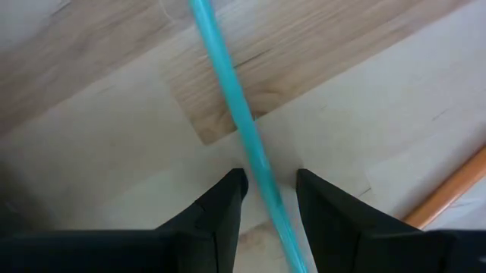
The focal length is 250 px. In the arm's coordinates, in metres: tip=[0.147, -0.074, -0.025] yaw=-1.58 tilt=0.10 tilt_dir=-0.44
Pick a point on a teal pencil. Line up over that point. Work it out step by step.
Teal pencil: at (247, 136)
Where the gripper would land: (268, 181)
Error right in the image: about -0.009 m
Error up in the image: about 0.023 m
Image right, in the arm's axes = (cos(yaw), sin(yaw)) = (cos(-1.58), sin(-1.58)) = (-0.009, -1.000)
Image up, in the arm's axes = (-sin(yaw), cos(yaw)) = (1.000, -0.009)
Move = error right * image right + error up * image up = -0.009 * (-0.009, -1.000) + 0.023 * (1.000, -0.009) = (0.023, 0.009) m
Goal = tip + move = (0.147, -0.074) + (0.023, 0.009) = (0.170, -0.065) m
Length of the move = sqrt(0.023^2 + 0.009^2) = 0.025 m
Lined up to begin with (within 0.02 m)? 0.025 >= 0.02, so no
